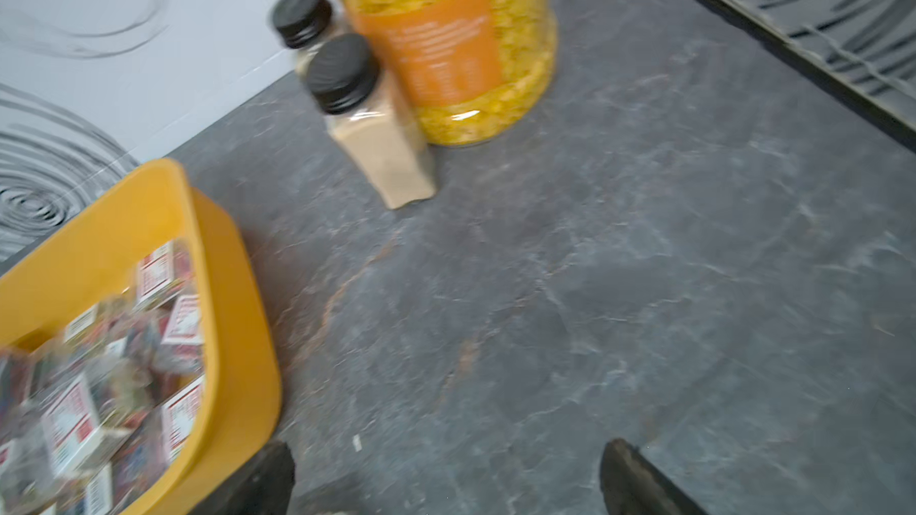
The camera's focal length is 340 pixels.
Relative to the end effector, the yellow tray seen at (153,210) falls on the left.
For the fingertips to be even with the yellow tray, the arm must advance 22 cm.
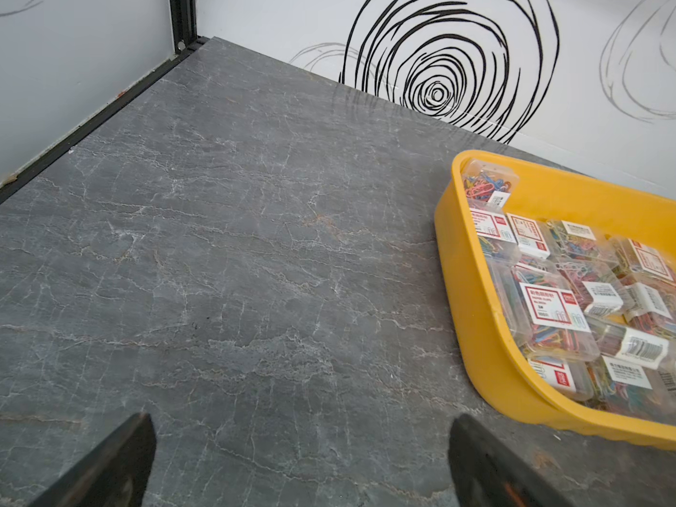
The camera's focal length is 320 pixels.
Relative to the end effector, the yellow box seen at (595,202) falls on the right.
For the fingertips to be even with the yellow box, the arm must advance 28 cm.
